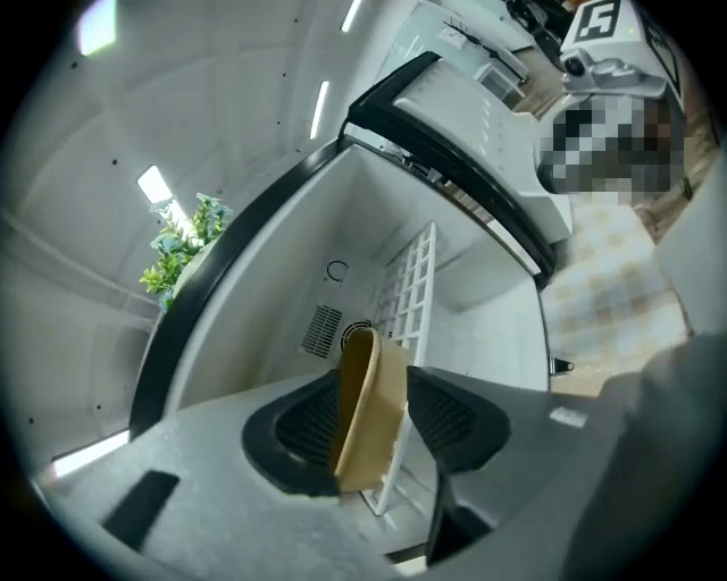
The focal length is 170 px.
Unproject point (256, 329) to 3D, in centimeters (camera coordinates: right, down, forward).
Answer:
(-9.8, 3.6, 13.5)

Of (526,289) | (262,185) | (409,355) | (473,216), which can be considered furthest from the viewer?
(262,185)

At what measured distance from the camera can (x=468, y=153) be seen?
176 millimetres

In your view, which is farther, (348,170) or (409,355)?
(348,170)

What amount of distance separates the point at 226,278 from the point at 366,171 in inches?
8.52

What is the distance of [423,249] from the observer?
241 mm

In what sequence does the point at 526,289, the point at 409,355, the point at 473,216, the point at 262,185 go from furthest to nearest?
the point at 262,185 → the point at 526,289 → the point at 473,216 → the point at 409,355

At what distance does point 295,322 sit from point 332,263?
137 mm

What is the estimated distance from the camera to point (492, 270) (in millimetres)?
288

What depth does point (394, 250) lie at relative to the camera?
0.323 meters

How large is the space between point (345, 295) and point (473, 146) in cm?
32.2

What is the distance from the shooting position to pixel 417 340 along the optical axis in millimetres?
165

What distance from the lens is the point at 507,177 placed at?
20.9cm

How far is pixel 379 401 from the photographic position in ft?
0.400

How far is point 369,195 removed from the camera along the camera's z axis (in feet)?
0.783

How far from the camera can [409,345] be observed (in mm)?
176

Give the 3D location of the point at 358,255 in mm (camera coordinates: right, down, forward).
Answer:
(-17, -71, 359)

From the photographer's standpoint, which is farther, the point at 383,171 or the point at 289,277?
the point at 383,171

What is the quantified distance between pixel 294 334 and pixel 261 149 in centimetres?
415.5

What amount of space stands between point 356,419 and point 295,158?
4937 millimetres

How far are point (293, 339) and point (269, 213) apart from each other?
21.6cm

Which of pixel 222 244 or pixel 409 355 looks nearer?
pixel 222 244

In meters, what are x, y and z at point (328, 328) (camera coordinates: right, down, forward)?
(-0.066, 0.070, 0.293)
